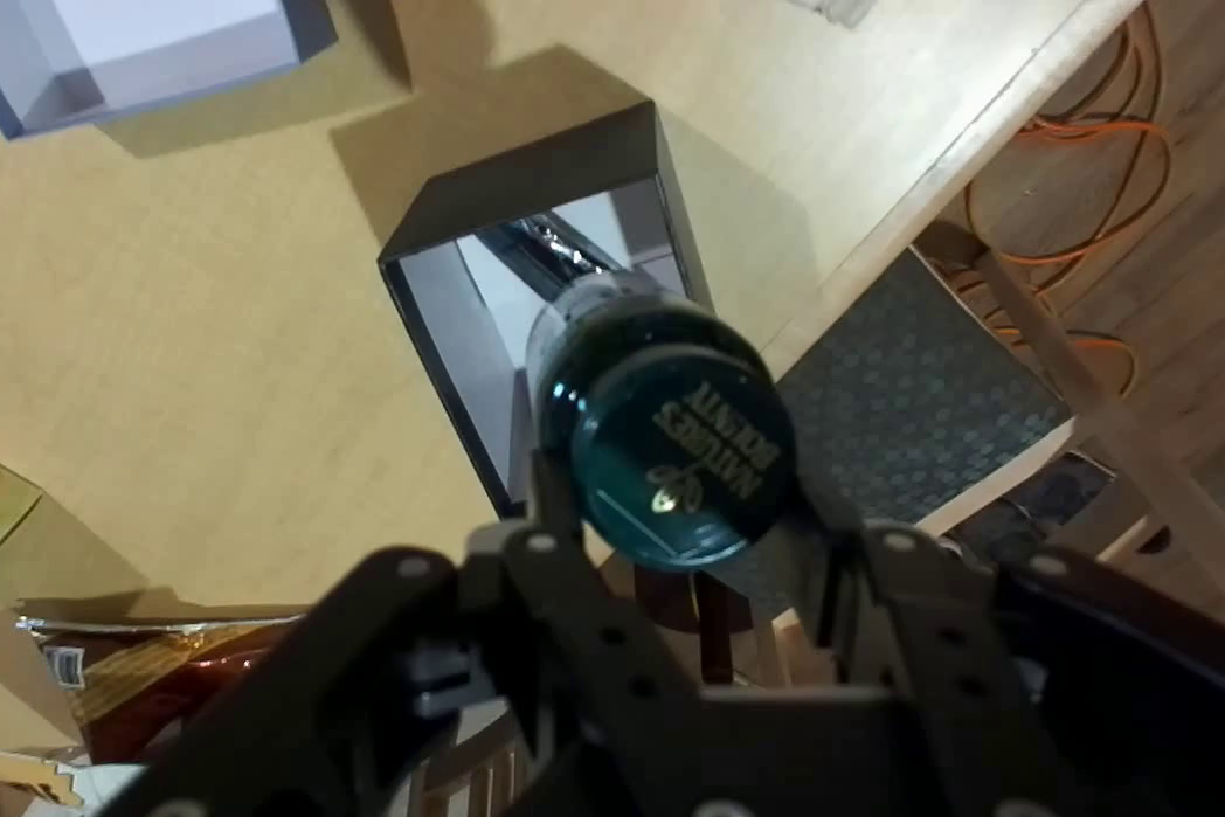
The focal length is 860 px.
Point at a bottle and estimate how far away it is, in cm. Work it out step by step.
Position in the image: (662, 419)
Edges: (570, 472), (756, 353)
Size in pixels = √((756 − 570)² + (472 − 353)²) = 221 px
True size ≈ 4.1 cm
Depth = focal length × true size / size in pixels = 860 × 4.1 / 221 = 16.0 cm
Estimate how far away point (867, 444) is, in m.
0.854
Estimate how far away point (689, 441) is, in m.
0.147
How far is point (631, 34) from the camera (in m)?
0.395
